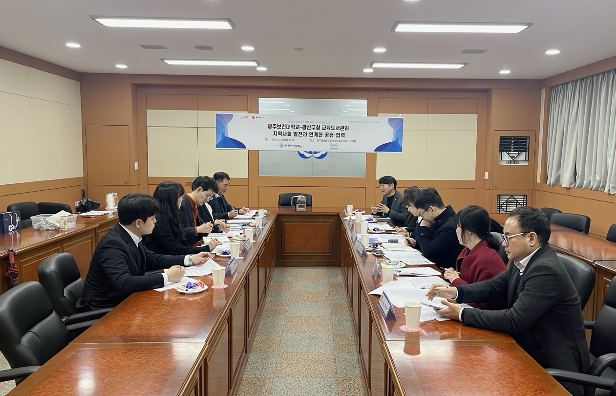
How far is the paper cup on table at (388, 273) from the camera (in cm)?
230.7
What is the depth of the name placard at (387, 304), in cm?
179.0
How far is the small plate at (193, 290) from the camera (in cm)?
210.2
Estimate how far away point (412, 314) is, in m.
1.65
